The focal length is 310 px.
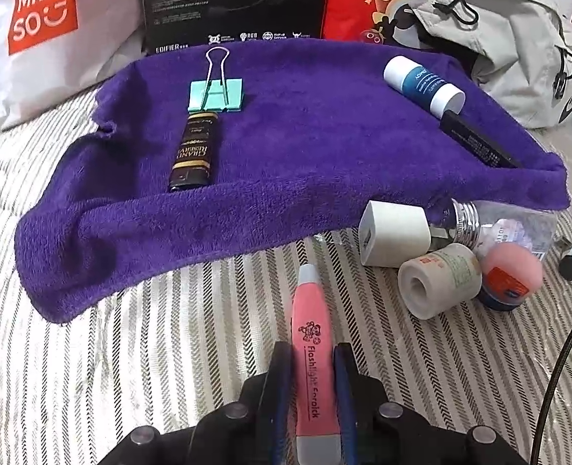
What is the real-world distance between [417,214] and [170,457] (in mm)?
141

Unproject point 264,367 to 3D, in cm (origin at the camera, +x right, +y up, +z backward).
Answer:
(-1.0, -5.6, -12.0)

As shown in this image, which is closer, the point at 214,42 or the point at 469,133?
the point at 469,133

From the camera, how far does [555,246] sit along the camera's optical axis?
170 mm

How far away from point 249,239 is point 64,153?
0.403ft

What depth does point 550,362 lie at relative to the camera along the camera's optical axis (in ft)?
0.38

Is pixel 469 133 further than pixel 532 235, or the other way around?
pixel 469 133

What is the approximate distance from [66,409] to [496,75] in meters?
0.47

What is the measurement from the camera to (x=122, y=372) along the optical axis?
0.11 metres

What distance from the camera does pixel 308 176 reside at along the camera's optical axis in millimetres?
135

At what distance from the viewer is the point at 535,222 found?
0.14 m

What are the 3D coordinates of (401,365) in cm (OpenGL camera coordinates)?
(5.1, -5.8, -12.0)

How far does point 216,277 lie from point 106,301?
6.0 cm

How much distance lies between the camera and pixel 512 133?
0.21 meters

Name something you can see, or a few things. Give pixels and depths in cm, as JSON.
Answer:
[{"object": "striped bed", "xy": [116, 401], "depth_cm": 10.6}, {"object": "binder clip", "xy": [216, 93], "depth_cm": 22.1}]

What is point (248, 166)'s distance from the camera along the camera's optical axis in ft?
0.61

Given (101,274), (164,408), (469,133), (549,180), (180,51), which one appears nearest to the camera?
(164,408)

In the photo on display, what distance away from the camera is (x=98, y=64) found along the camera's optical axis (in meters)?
0.26
